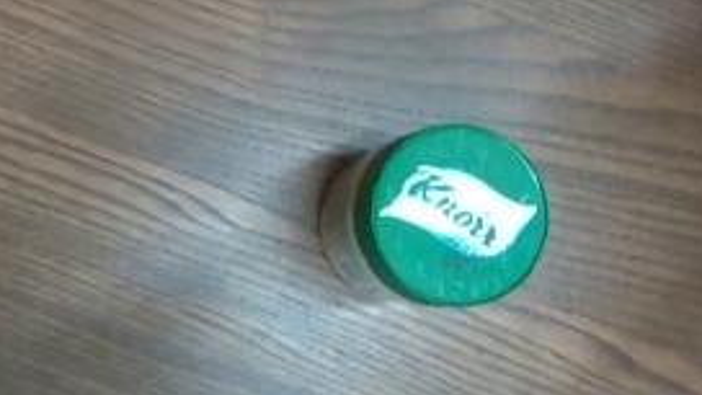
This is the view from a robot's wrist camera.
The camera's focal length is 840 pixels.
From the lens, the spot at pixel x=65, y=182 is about 353 mm away.
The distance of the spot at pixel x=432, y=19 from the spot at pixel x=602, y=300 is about 152 mm.
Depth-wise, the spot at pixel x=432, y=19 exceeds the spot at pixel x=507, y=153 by 90 mm.
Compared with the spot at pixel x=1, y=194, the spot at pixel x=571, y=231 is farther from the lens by 63 mm.
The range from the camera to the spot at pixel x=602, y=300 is 409 mm.
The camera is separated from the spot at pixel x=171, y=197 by 363 mm.
